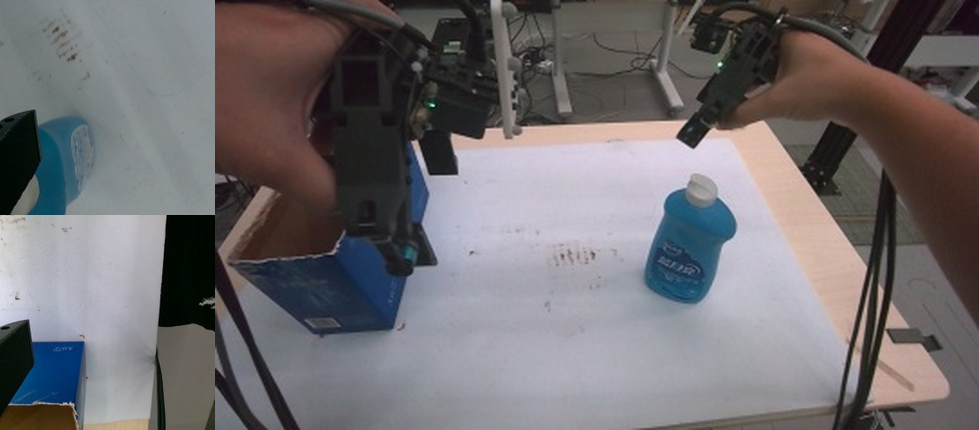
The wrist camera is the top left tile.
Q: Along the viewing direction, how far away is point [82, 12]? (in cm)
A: Around 31.6 cm.
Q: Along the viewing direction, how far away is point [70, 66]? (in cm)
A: Around 31.5 cm.
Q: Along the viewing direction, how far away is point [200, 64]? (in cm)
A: Around 30.3 cm.
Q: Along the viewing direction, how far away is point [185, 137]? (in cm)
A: Around 30.2 cm.
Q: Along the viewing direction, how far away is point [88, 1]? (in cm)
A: Around 31.5 cm.
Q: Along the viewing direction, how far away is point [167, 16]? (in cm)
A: Around 30.8 cm.
